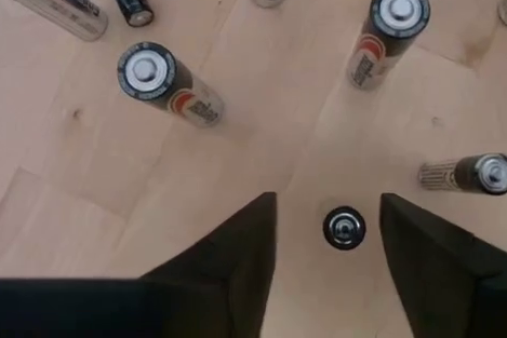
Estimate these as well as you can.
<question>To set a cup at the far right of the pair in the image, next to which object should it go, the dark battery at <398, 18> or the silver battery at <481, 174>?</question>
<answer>the silver battery</answer>
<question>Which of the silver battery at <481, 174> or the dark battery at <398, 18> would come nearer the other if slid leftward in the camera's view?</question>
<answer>the silver battery</answer>
